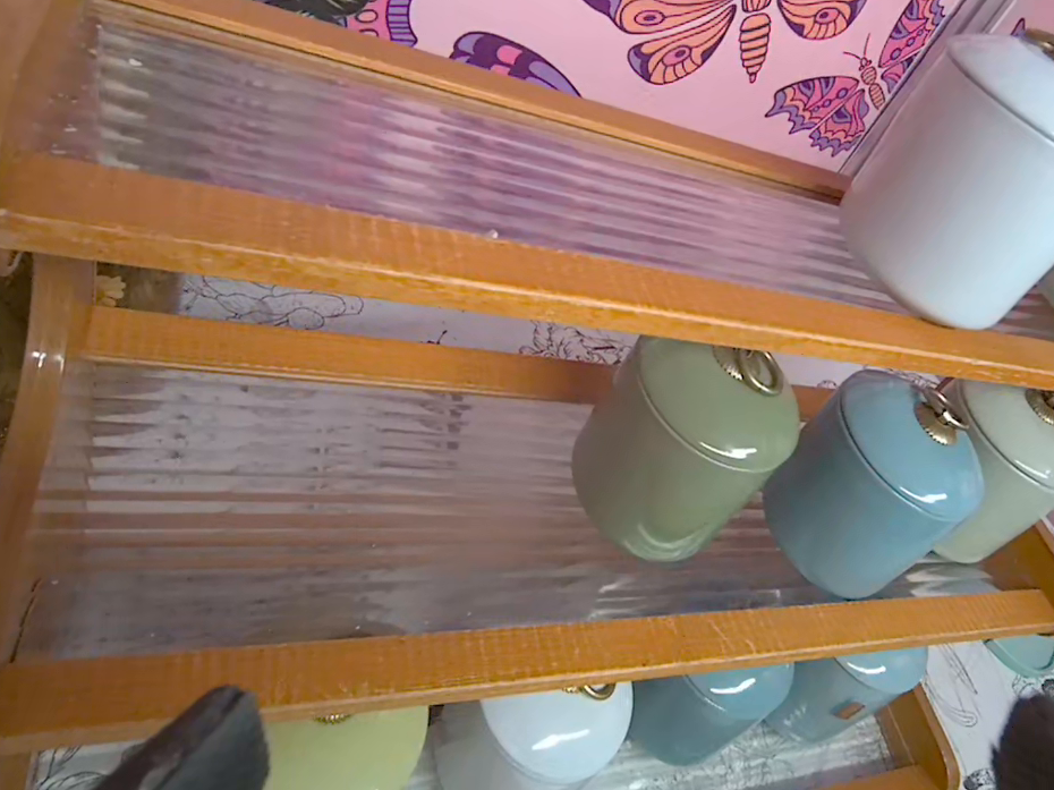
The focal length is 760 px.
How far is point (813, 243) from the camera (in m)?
0.29
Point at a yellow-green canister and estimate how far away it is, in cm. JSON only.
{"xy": [343, 762], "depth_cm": 27.4}
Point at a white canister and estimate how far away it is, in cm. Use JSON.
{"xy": [993, 171], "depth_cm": 24.5}
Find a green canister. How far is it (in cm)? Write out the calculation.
Position in the image: (690, 432)
Edge pixels: (608, 395), (757, 490)
Span in the image = √((757 − 608)² + (490 − 395)²) = 177 px
Actual span ≈ 6.9 cm
Distance from the camera = focal length × actual span / span in the image = 760 × 6.9 / 177 = 29.6 cm
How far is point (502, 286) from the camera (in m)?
0.19
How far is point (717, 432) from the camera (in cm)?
28.6
